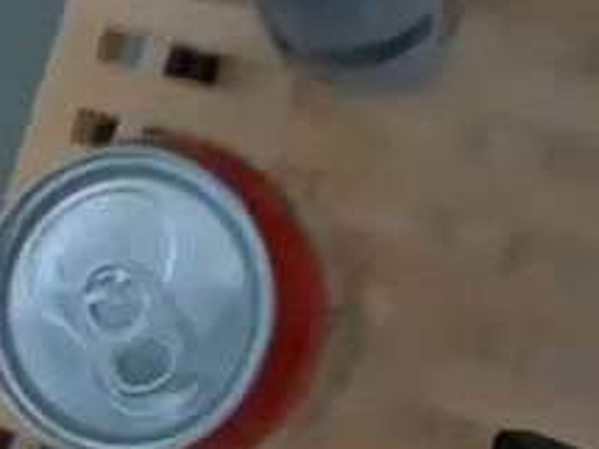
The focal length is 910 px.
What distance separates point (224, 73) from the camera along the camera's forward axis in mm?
284

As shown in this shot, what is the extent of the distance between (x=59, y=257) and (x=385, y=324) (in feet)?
0.43

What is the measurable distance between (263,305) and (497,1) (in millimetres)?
157

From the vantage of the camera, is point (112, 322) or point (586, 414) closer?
point (112, 322)

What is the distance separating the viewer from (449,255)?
26.5 cm

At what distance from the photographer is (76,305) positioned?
151mm

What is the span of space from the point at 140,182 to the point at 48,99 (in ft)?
0.50

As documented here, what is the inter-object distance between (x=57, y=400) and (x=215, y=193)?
0.04 metres

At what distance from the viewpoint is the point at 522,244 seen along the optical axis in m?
0.26

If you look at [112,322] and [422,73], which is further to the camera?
[422,73]

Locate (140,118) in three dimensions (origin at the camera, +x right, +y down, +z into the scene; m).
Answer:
(-0.050, -0.033, 0.285)

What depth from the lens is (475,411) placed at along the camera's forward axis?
0.847ft

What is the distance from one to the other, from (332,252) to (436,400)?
2.00 inches

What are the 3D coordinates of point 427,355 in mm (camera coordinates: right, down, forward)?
(35, 37, 262)

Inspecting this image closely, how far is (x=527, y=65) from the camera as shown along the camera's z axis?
0.882ft

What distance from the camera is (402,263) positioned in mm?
267

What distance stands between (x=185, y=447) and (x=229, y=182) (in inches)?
1.76

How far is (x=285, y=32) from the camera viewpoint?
0.23m

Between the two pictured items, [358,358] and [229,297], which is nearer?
[229,297]

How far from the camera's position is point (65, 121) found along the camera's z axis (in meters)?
0.29

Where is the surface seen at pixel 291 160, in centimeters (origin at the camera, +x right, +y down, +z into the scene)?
(-0.4, -1.9, 27.5)
